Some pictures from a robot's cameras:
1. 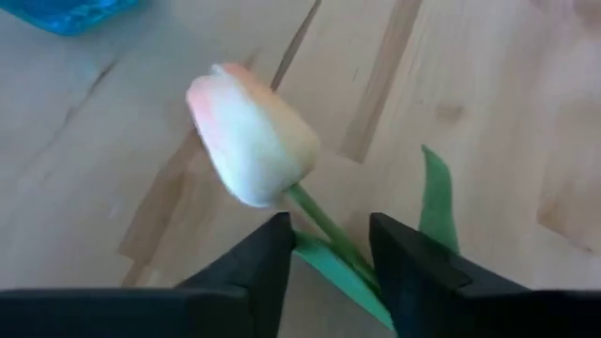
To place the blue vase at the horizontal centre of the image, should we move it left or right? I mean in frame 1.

right

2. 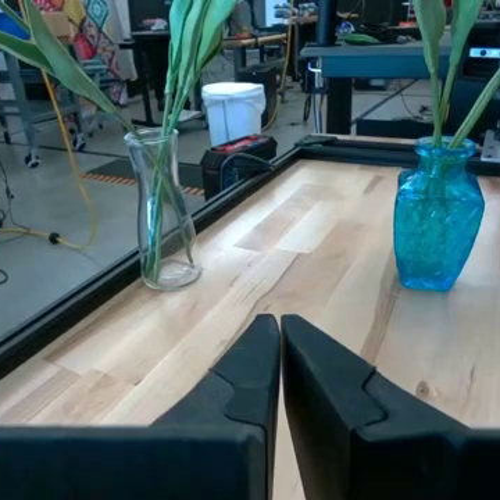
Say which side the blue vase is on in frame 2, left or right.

right

